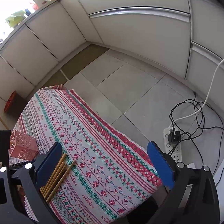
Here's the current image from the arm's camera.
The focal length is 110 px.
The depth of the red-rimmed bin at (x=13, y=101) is 26.8 inches.
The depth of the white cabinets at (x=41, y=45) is 29.0 inches.
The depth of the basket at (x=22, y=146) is 9.1 inches.
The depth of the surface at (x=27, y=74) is 32.6 inches.
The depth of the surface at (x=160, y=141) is 16.6 inches.
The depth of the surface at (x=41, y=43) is 28.9 inches.
